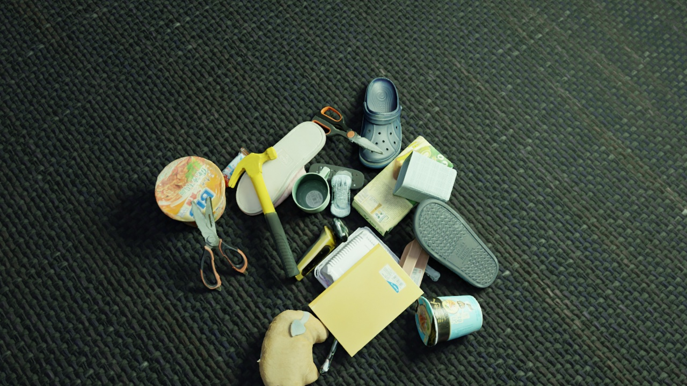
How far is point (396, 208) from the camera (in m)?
1.150
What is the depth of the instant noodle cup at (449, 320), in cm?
107.6
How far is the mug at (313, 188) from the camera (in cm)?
113.5
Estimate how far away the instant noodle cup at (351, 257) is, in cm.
111.7
